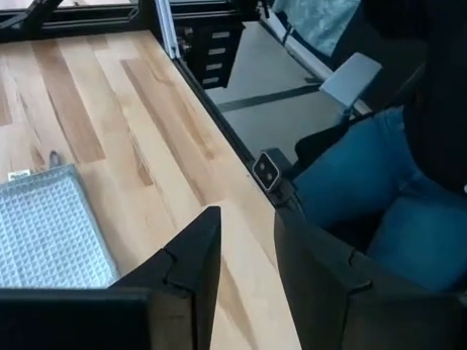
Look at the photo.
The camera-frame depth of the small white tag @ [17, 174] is 43.5cm.
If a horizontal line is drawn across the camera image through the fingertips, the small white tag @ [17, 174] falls above it.
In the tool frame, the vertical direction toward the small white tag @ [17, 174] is down.
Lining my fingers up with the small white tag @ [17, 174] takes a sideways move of 28.3cm left.
